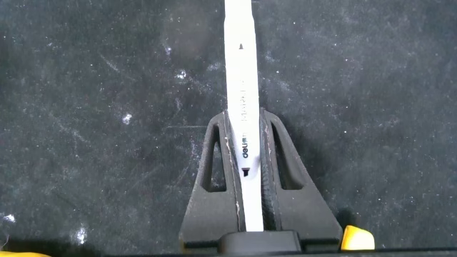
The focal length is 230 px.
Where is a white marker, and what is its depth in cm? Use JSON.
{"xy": [240, 85], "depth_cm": 10.8}
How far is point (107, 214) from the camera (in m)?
0.119
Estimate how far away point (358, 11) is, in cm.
13.2
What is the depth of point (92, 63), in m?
0.125
